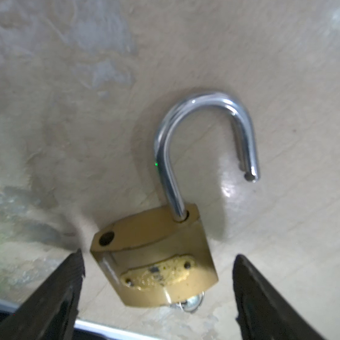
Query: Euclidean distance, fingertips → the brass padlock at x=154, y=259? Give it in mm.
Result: 14 millimetres from the fingertips.
